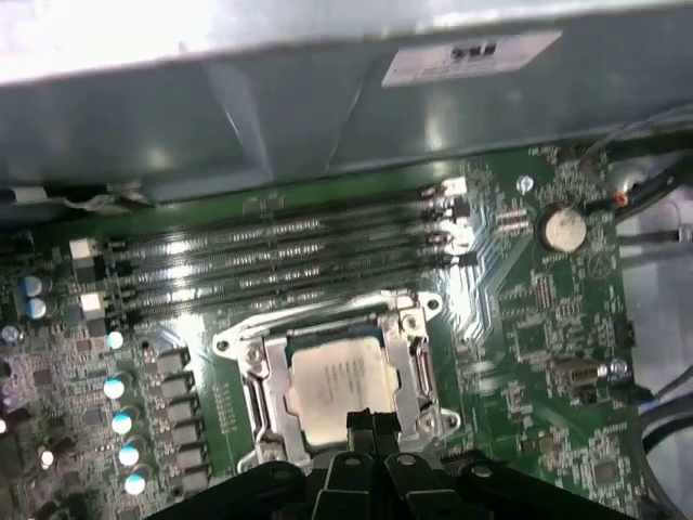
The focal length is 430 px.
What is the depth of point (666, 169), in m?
0.220
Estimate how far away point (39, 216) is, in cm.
16.4
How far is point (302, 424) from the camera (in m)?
0.188
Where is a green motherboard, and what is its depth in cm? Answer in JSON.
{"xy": [119, 303], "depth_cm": 17.0}
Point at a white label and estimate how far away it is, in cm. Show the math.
Pixel: (487, 56)
Edge pixels: (389, 68), (545, 49)
Apparent span = sqrt((545 - 389)**2 + (68 - 49)**2) = 157 px
Physical span ~ 3.1 cm
Distance = focal length * physical span / apparent span = 430 * 3.1 / 157 = 8.5 cm
